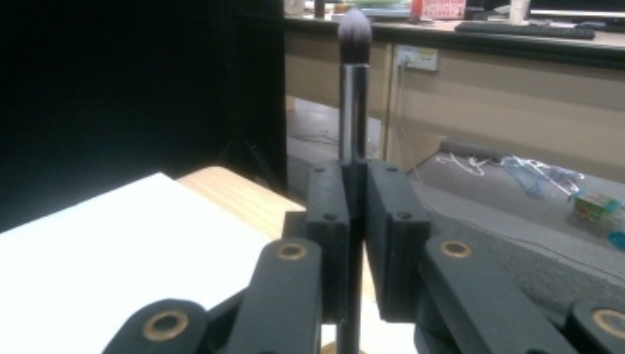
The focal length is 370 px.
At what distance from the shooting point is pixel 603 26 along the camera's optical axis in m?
1.38

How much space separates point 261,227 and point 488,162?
6.410 ft

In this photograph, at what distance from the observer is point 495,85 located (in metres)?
1.34

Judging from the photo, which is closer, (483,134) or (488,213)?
(483,134)

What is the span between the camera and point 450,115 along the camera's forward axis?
1504mm

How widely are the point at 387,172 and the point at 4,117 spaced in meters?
1.06

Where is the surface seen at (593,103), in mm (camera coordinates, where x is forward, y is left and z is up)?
(1151, -888, 231)

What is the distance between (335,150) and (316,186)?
2.17m

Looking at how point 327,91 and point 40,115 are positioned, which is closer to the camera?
point 40,115

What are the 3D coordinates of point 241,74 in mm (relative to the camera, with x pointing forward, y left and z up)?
(1365, 261, 376)

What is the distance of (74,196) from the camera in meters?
1.04

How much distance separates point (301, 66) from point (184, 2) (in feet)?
2.74

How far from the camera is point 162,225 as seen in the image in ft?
1.47

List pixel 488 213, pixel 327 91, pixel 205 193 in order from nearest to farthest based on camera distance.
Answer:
1. pixel 205 193
2. pixel 488 213
3. pixel 327 91

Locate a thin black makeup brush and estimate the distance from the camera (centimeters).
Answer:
[354,90], 9.4 centimeters

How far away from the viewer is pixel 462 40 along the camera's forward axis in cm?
86.4

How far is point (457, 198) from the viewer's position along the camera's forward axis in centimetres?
176.9

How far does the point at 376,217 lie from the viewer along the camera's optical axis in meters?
0.08
